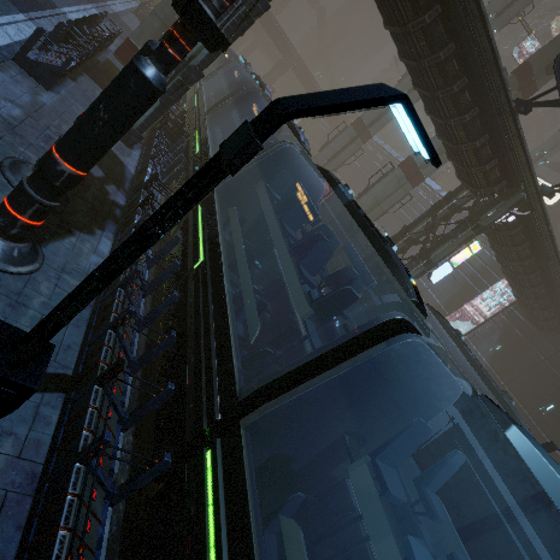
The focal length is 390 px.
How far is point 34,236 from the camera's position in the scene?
26.0 ft

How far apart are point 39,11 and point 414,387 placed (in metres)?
19.9

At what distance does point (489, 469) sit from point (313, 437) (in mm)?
6630

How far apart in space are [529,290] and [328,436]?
73.1 ft

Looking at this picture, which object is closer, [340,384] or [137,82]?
[340,384]

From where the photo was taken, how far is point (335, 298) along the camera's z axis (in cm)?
648

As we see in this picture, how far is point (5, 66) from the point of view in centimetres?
1161

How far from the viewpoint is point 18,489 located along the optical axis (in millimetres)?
4705

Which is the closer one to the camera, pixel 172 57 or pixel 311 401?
pixel 311 401

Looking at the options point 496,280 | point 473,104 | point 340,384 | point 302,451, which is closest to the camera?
point 340,384

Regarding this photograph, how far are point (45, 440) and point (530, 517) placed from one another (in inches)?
373

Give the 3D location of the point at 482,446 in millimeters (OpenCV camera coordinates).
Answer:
(13914, 11422, 24249)

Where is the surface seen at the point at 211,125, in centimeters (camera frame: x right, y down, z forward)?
(-301, -698, 1885)

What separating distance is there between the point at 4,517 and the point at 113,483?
138 centimetres

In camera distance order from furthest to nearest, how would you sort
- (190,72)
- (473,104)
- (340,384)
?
(473,104) > (190,72) > (340,384)

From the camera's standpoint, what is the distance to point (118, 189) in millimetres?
12024

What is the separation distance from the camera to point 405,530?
4545mm

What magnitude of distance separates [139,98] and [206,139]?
11073 mm

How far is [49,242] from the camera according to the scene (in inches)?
321

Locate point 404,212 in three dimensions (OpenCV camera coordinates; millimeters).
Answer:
(14587, -7648, 44215)

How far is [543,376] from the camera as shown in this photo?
2414 centimetres

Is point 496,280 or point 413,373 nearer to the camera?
point 413,373

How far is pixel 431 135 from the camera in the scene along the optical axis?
247 feet
